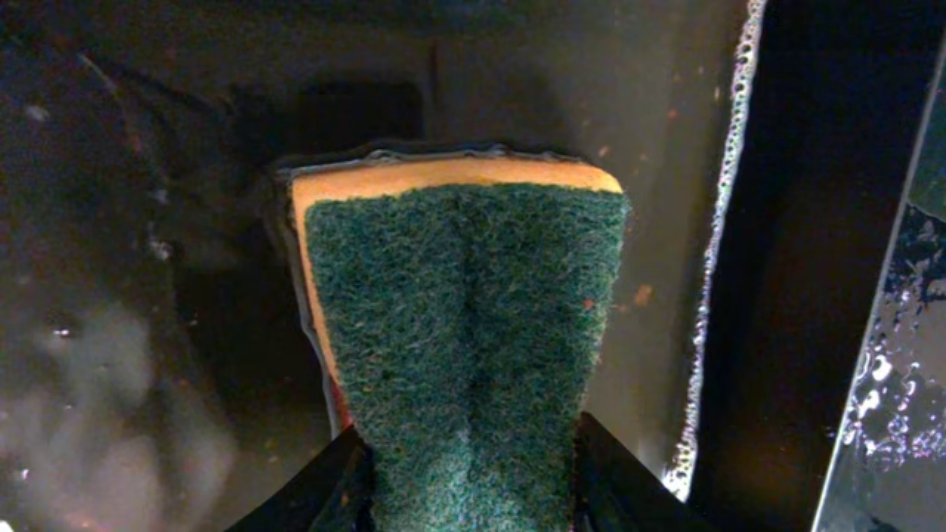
Aligning the claw with the sponge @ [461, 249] in the gripper's own frame takes 0.00m left and 0.04m up.
